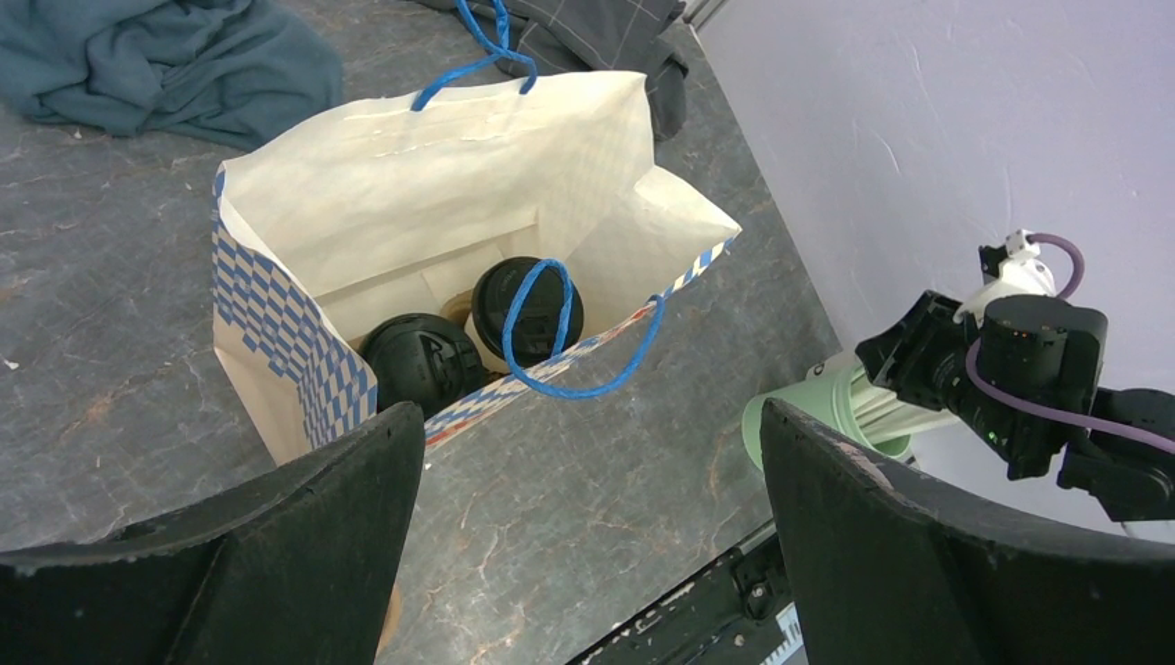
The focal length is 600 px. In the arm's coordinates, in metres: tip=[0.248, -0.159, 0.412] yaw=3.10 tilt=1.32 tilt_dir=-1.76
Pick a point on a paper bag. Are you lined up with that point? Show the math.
Paper bag: pixel (398, 194)
Spot straight below the gripper: (341, 529)
Offset right in the picture ≈ -0.019 m, after correcting for the viewing angle (in raw pixels, the point is right of the landing spot)
Offset up in the picture ≈ 0.199 m
Picture right, in the arm's axes = (cos(yaw), sin(yaw)) = (cos(3.10), sin(3.10)) = (-0.999, 0.042)
Picture up, in the arm's axes = (-sin(yaw), cos(yaw)) = (-0.042, -0.999)
Move = offset right × picture right + offset up × picture up = -0.019 × (-0.999, 0.042) + 0.199 × (-0.042, -0.999) = (0.011, -0.200) m
New position = tip + move = (0.248, -0.159) + (0.011, -0.200) = (0.259, -0.359) m
Distance to move = √(0.011² + (-0.200)²) = 0.200 m
Lined up (within 0.02 m)? 0.200 ≥ 0.02, so no
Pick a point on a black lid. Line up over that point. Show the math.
Black lid: pixel (495, 290)
Spot straight below the gripper: (341, 529)
Offset right in the picture ≈ 0.064 m
Offset up in the picture ≈ 0.164 m
Picture right, in the arm's axes = (cos(yaw), sin(yaw)) = (cos(3.10), sin(3.10)) = (-0.999, 0.042)
Picture up, in the arm's axes = (-sin(yaw), cos(yaw)) = (-0.042, -0.999)
Move = offset right × picture right + offset up × picture up = 0.064 × (-0.999, 0.042) + 0.164 × (-0.042, -0.999) = (-0.071, -0.161) m
New position = tip + move = (0.248, -0.159) + (-0.071, -0.161) = (0.177, -0.320) m
Distance to move = √((-0.071)² + (-0.161)²) = 0.176 m
Lined up before the move (within 0.02 m)? 0.176 ≥ 0.02, so no
